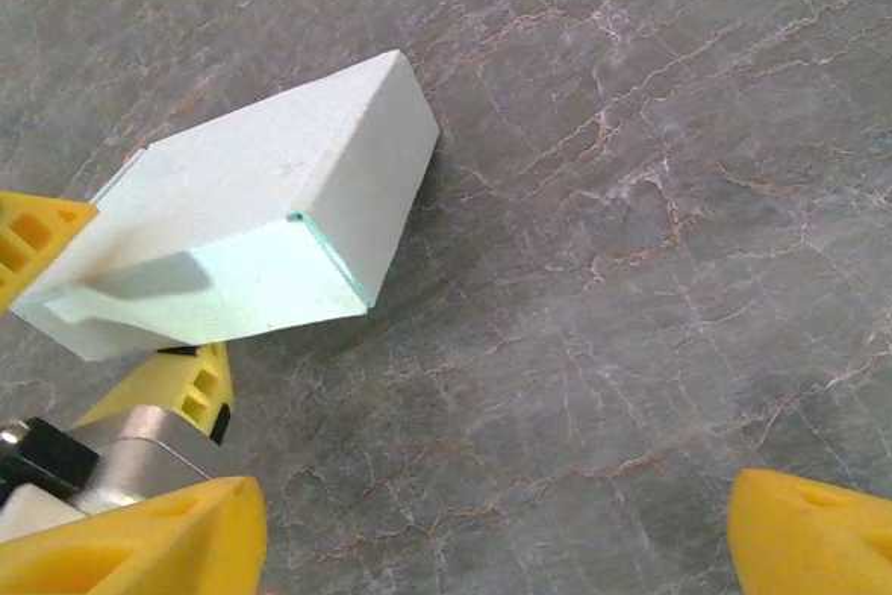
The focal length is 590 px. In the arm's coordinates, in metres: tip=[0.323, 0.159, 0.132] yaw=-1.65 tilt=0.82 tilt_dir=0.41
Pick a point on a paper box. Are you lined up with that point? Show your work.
Paper box: at (256, 208)
Going straight down, the gripper lands at: (652, 462)
Offset right in the image ≈ -0.096 m
Offset up in the image ≈ 0.077 m
Image right, in the arm's axes = (cos(yaw), sin(yaw)) = (cos(-1.65), sin(-1.65)) = (-0.079, -0.997)
Image up, in the arm's axes = (-sin(yaw), cos(yaw)) = (0.997, -0.079)
Move = offset right × image right + offset up × image up = -0.096 × (-0.079, -0.997) + 0.077 × (0.997, -0.079) = (0.084, 0.090) m
Goal = tip + move = (0.323, 0.159) + (0.084, 0.090) = (0.407, 0.249) m
Distance to move = √(0.084² + 0.090²) = 0.123 m
Lined up (within 0.02 m)? 0.123 ≥ 0.02, so no
